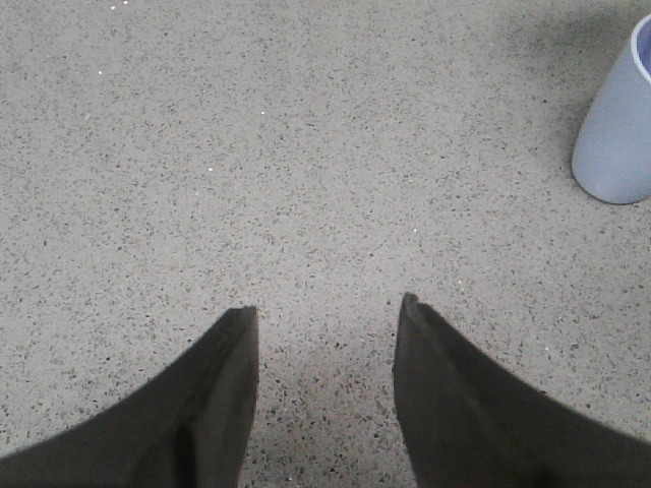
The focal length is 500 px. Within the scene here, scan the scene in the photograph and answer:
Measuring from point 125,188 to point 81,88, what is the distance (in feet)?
0.332

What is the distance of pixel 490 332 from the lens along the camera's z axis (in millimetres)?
293

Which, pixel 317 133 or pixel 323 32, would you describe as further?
pixel 323 32

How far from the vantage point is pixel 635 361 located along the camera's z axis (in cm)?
28.5

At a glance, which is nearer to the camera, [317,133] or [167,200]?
[167,200]

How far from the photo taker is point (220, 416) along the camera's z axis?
0.283ft

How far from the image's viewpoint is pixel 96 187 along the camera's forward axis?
339mm

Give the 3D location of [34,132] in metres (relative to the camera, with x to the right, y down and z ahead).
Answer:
(-0.210, -0.064, 0.361)

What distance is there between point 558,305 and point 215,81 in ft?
0.941

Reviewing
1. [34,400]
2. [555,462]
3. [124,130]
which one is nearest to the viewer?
[555,462]

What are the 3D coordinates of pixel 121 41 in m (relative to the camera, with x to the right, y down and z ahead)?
(-0.165, -0.145, 0.404)

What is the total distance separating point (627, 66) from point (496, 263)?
12.9 centimetres

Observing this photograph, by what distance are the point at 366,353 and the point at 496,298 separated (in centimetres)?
8.6

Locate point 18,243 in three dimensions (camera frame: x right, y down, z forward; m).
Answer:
(-0.196, 0.014, 0.320)

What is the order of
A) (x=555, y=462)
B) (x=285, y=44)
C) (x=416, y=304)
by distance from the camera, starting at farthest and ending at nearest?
(x=285, y=44) > (x=416, y=304) > (x=555, y=462)

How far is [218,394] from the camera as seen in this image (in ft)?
0.279

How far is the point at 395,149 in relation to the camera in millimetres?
354

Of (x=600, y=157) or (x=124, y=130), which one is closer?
(x=600, y=157)

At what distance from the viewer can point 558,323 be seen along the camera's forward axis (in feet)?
0.969

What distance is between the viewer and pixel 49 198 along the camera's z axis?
0.335 meters

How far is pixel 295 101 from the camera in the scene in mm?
376

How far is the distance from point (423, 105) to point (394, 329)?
0.174 metres

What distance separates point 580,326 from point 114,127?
33.6cm
